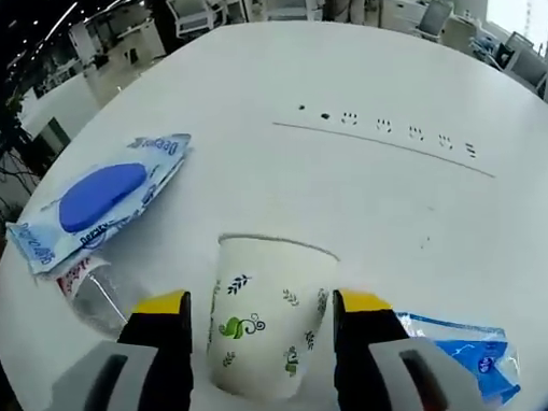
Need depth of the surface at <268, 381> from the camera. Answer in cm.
8.0 centimeters
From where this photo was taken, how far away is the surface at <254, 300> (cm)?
9.1 centimeters
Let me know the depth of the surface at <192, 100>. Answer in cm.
30.6 centimeters
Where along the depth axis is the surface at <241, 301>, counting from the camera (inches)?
3.6 inches
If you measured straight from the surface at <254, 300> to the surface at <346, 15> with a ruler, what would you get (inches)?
96.0 inches
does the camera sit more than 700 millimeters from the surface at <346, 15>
Yes
